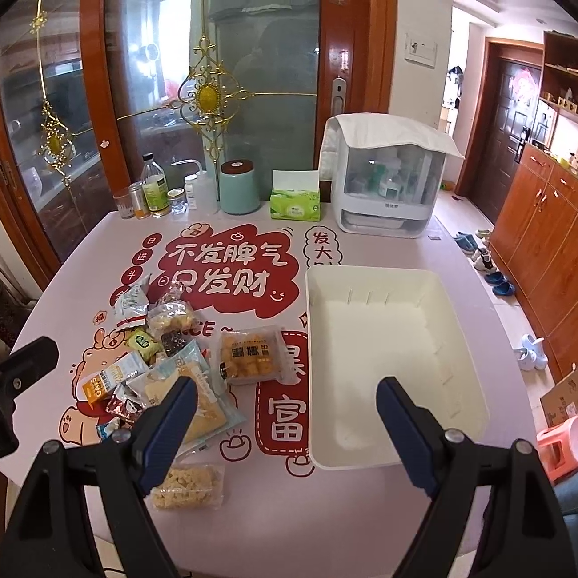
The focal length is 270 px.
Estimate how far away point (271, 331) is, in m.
0.417
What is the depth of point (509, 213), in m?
1.479
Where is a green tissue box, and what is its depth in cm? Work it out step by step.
Location: (296, 205)
Opposite edges: (269, 205), (320, 206)
Size in pixels = sqrt((320 - 269)^2 + (206 - 205)^2) = 51 px
Real size: about 12.7 cm
Distance from the camera = focal length * real size / size in pixels = 270 * 12.7 / 51 = 67.2 cm
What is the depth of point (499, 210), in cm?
204.0
